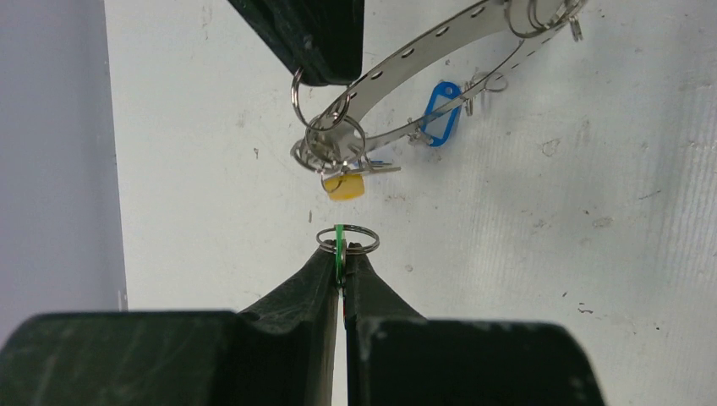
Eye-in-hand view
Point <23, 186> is 0.09 meters above the table.
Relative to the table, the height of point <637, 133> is 0.00 meters.
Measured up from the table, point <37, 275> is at 0.09 meters.
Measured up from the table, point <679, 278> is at 0.00 meters.
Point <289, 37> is 0.20 meters above the table.
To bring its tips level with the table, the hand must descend 0.16 meters.
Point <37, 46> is 0.06 meters above the table.
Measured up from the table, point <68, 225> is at 0.05 meters.
